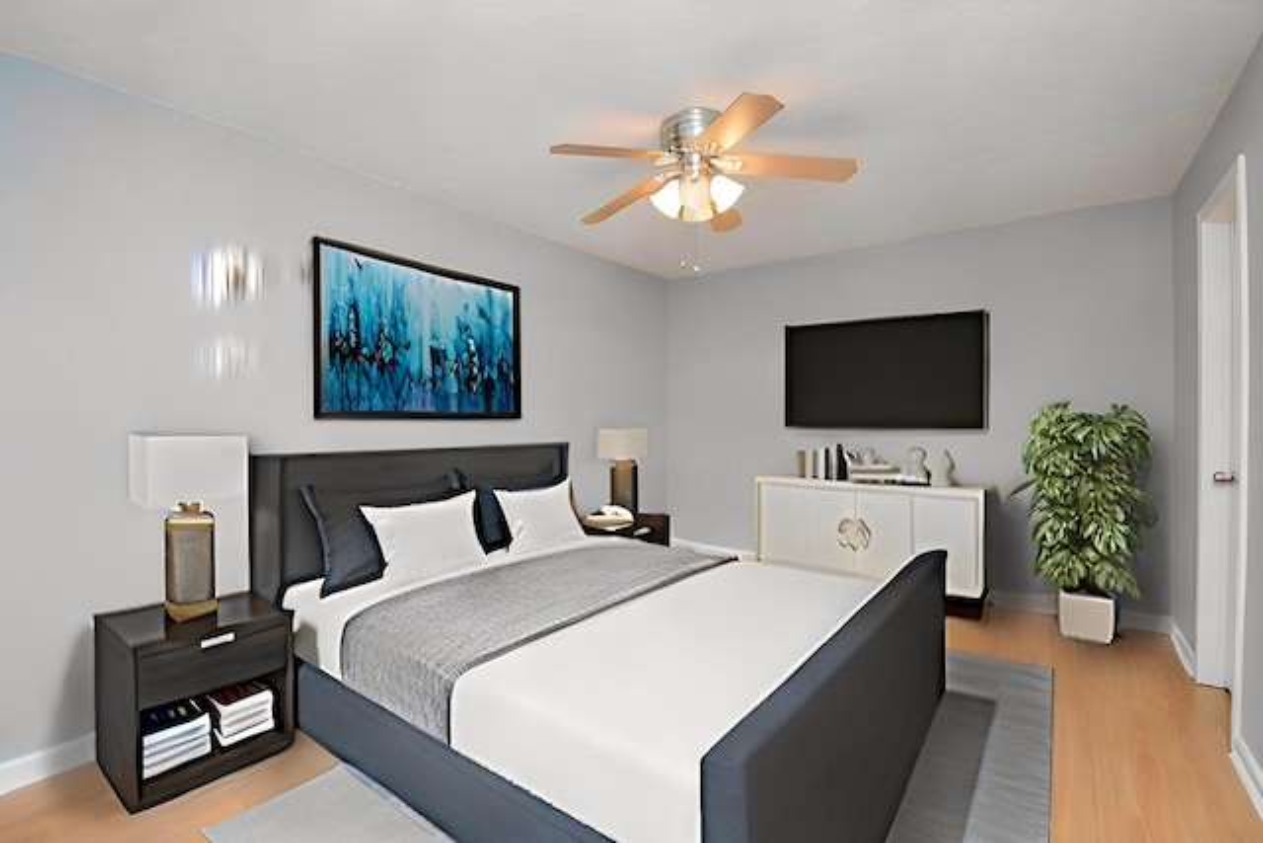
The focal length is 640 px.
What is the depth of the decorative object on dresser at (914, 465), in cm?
445.7
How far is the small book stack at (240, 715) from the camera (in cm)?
239.3
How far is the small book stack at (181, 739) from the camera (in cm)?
223.5
